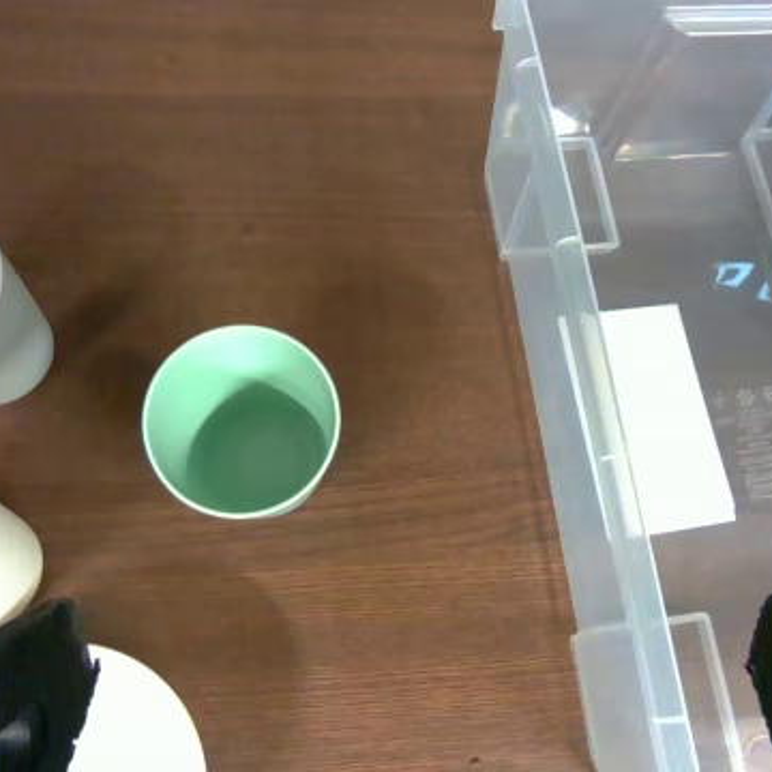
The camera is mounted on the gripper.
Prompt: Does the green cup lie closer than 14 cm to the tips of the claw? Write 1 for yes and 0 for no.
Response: 0

